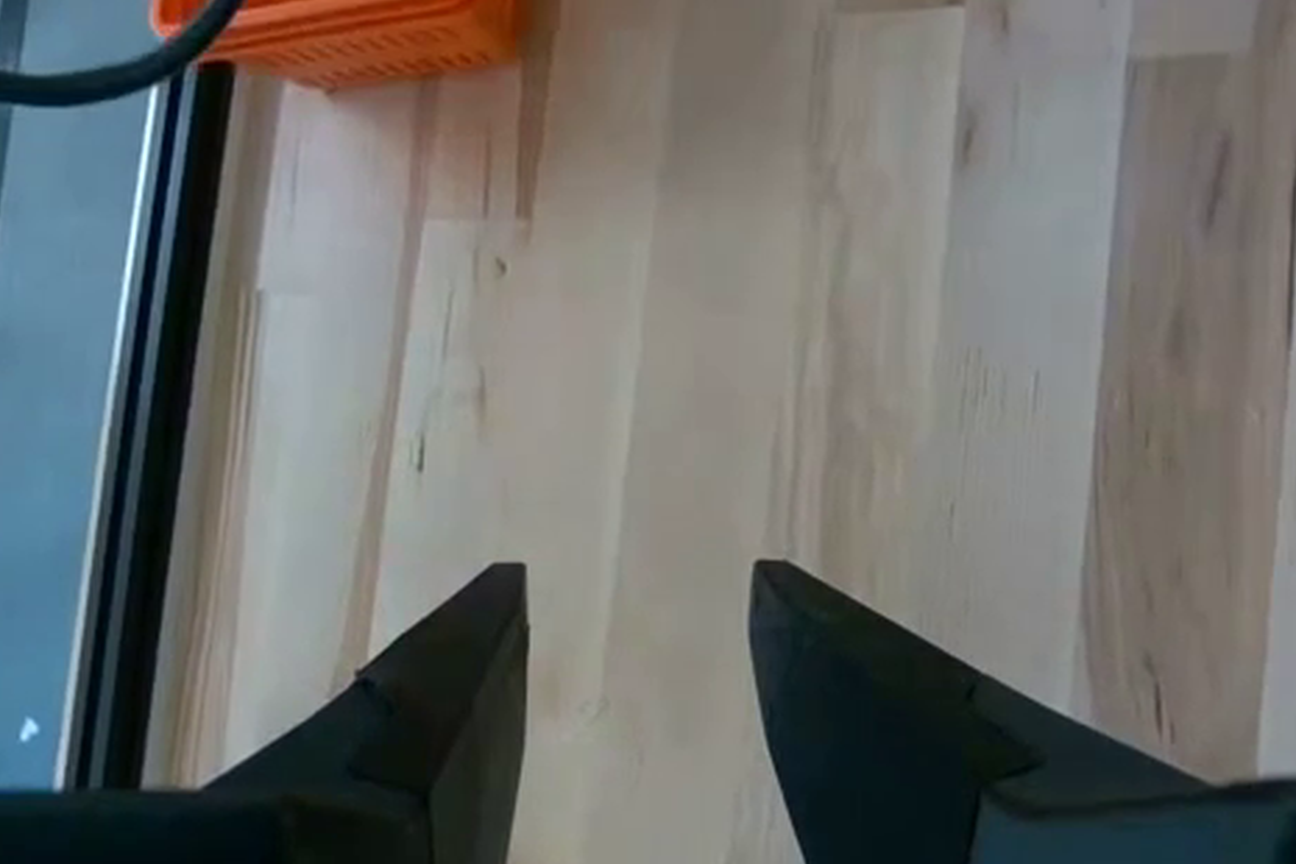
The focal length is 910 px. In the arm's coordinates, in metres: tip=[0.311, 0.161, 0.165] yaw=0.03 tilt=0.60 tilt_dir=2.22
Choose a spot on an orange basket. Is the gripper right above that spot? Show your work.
Orange basket: pixel (338, 6)
Going straight down, the gripper lands at: (818, 581)
Error right in the picture ≈ -0.135 m
Error up in the picture ≈ 0.184 m
Picture right, in the arm's axes = (cos(yaw), sin(yaw)) = (cos(0.03), sin(0.03)) = (1.000, 0.030)
Picture up, in the arm's axes = (-sin(yaw), cos(yaw)) = (-0.030, 1.000)
Move = error right × picture right + error up × picture up = -0.135 × (1.000, 0.030) + 0.184 × (-0.030, 1.000) = (-0.141, 0.180) m
Goal = tip + move = (0.311, 0.161) + (-0.141, 0.180) = (0.170, 0.341) m
Length of the move = √((-0.141)² + 0.180²) = 0.229 m
Lined up (within 0.02 m)? 0.229 ≥ 0.02, so no
